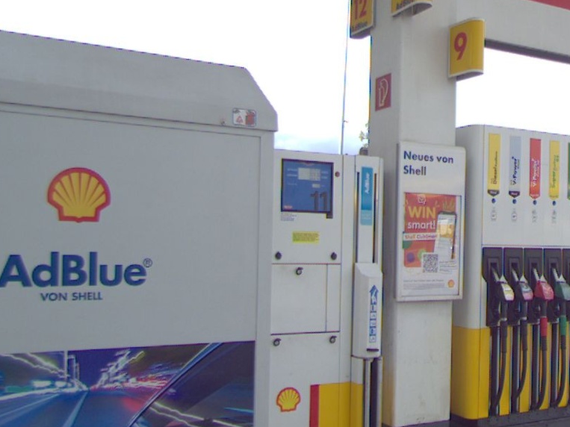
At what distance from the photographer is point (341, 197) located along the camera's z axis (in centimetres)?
403

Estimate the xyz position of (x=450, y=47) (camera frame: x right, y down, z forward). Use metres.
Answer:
(0.97, -0.94, 4.23)

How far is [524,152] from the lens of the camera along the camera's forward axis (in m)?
4.45

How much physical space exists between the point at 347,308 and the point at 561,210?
5.34 feet

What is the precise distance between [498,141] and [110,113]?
2.25 metres

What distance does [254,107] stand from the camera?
3.67 m

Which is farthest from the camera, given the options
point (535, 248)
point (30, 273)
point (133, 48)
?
point (535, 248)

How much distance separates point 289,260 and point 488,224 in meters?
1.29

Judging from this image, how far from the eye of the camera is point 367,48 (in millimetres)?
4416

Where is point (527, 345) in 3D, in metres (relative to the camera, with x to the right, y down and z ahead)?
(1.53, 0.81, 4.48)

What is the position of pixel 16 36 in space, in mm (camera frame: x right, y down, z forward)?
(-1087, -707, 3370)

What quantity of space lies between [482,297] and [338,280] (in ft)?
3.07

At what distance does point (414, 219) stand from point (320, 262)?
2.05 feet

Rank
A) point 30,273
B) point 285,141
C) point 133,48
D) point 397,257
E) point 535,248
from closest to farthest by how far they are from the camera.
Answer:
point 30,273 < point 133,48 < point 285,141 < point 397,257 < point 535,248

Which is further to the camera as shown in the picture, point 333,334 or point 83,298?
point 333,334

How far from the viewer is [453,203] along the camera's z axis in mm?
4266

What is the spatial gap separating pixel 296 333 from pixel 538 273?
5.30 feet

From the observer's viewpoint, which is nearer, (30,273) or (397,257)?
(30,273)

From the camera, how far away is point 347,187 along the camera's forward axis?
3.96m

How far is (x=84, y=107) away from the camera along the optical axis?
338cm

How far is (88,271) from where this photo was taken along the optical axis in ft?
11.2

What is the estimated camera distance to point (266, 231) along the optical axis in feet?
12.7

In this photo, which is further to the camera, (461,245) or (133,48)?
(461,245)
